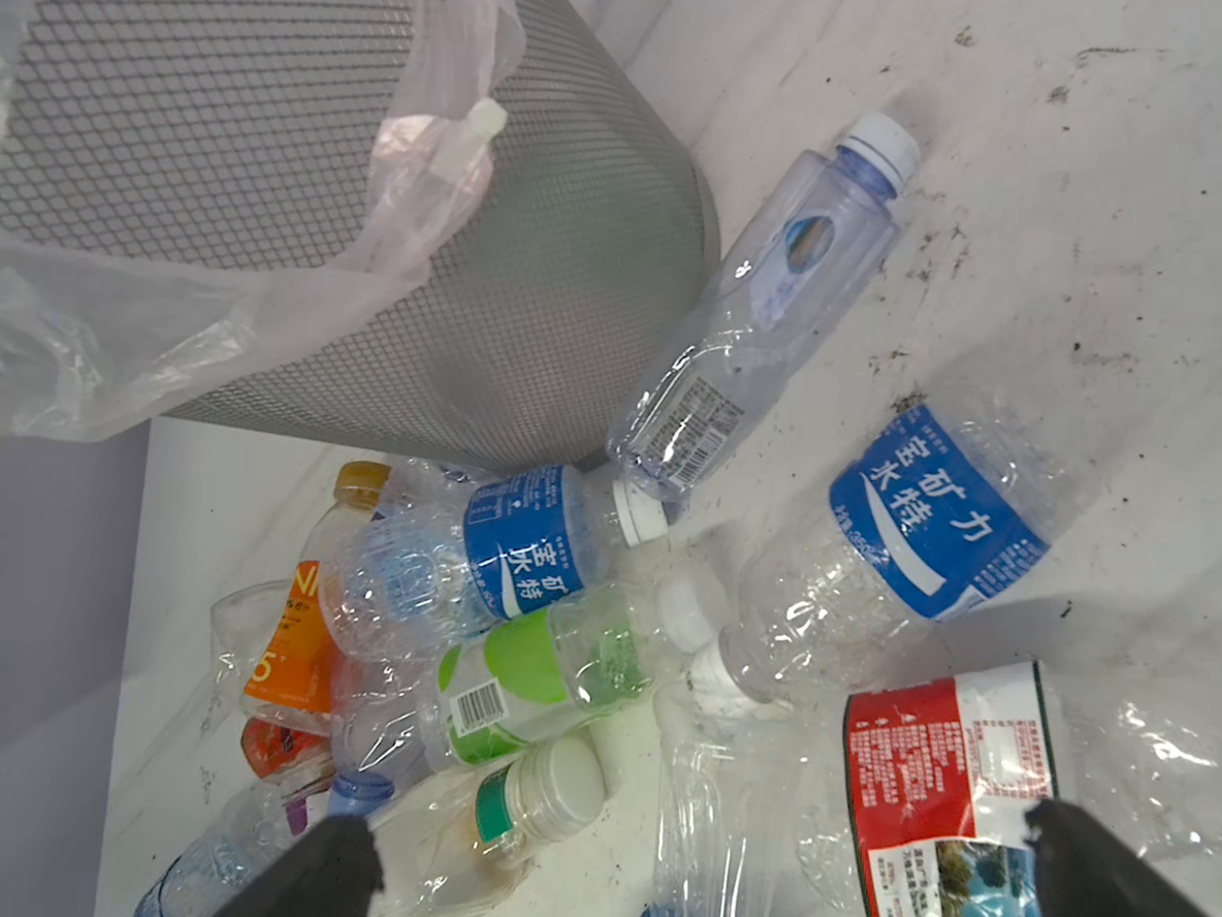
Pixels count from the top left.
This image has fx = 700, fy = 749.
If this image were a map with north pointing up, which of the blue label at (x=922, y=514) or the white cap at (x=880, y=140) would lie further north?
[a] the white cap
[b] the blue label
[a] the white cap
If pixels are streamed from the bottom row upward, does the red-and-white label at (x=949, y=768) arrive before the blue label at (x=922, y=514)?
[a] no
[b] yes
[b] yes
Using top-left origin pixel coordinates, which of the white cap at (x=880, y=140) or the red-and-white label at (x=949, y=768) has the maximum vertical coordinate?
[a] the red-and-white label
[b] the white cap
[a] the red-and-white label
